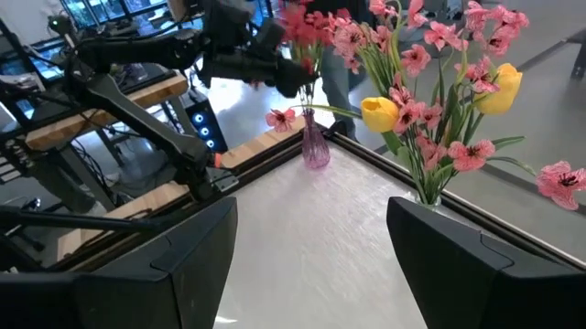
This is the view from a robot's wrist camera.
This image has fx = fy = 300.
Question: Relative to the blossom at pixel (560,181), tell me if the yellow bud flower at pixel (379,108) is right or left in the image.
Answer: left

Question: If the robot picked up the yellow bud flower at pixel (379,108), which way would it have to carry it in the image to reach the blossom at pixel (560,181), down or up?
Answer: down

Question: Given a 6 cm finger opening, is the yellow bud flower at pixel (379,108) too wide?
Answer: no

Question: Is the purple vase at pixel (316,150) a place that the yellow bud flower at pixel (379,108) reaches by moving closer to the camera or farther from the camera?
Answer: farther

Question: With the purple vase at pixel (316,150) as the goal, is the required motion of the blossom at pixel (560,181) to the left or to the right in the image?
Answer: left

Question: With respect to the camera, is the blossom at pixel (560,181) moved farther or closer when it's brought to the purple vase at pixel (316,150)?
Answer: farther

